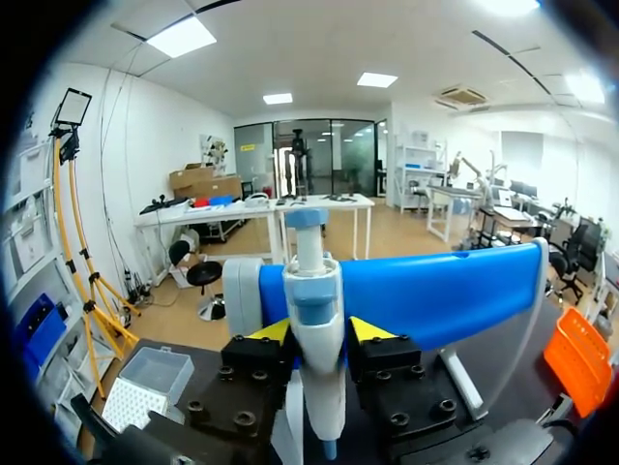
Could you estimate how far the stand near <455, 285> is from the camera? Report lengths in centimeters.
approximately 11.3 cm

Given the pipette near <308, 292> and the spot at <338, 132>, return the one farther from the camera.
the spot at <338, 132>

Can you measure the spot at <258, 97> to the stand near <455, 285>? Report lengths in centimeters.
approximately 476.5 cm

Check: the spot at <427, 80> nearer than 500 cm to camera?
yep

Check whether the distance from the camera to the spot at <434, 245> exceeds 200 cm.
yep

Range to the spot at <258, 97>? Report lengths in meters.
approximately 3.432 m

